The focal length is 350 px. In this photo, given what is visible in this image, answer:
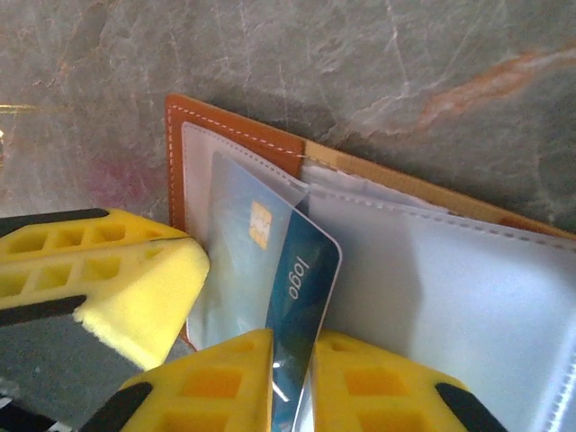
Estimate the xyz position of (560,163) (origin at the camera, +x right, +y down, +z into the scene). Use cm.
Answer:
(4.7, -0.9, 6.1)

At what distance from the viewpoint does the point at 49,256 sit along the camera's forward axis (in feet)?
0.339

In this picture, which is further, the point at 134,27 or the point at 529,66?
the point at 134,27

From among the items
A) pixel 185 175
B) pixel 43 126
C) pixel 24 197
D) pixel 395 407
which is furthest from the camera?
pixel 24 197

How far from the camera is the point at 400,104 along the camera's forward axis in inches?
2.99

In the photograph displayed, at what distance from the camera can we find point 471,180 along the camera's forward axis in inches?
2.77

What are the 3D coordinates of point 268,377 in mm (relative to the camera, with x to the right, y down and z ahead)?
(-5, 35, 75)

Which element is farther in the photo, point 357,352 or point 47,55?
point 47,55

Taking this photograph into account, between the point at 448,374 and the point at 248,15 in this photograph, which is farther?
the point at 248,15

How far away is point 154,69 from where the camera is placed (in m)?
0.130

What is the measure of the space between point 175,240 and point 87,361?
0.040m

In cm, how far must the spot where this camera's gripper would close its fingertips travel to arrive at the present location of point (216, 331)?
4.2

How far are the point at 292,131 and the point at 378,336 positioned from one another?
0.185 ft

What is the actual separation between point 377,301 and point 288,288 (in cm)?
2.3

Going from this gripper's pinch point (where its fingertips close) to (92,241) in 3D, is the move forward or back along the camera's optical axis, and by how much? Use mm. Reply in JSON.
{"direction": "forward", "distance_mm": 19}

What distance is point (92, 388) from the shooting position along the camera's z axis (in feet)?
0.329

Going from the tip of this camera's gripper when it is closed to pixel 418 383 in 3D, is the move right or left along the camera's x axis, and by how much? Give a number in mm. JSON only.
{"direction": "right", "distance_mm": 23}

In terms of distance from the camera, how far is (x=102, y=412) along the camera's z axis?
56 mm

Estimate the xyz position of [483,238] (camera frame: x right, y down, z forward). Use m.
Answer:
(0.035, 0.005, 0.064)

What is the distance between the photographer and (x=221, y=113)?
0.100 metres

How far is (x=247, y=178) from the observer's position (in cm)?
9.7

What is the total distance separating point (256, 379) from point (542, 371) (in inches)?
2.06

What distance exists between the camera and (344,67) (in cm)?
8.2

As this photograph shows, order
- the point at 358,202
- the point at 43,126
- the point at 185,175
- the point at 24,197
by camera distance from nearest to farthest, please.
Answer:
the point at 358,202 → the point at 185,175 → the point at 43,126 → the point at 24,197

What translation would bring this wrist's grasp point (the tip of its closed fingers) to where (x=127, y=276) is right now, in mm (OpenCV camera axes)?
(-47, -17, 5)

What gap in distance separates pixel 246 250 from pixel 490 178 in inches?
2.56

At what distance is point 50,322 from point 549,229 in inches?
4.33
